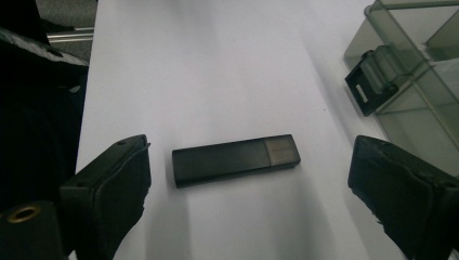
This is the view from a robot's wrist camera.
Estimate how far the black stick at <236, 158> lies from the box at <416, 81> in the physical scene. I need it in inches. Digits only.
3.5

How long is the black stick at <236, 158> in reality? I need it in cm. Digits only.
6.1

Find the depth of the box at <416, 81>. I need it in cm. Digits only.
10.6

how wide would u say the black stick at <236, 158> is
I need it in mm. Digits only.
17

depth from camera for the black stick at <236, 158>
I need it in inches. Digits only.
4.5

